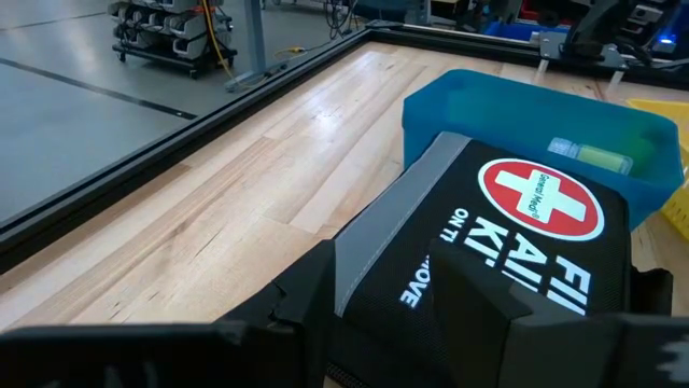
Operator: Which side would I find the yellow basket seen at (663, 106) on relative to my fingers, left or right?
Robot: right
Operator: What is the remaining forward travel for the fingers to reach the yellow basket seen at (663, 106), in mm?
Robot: 273
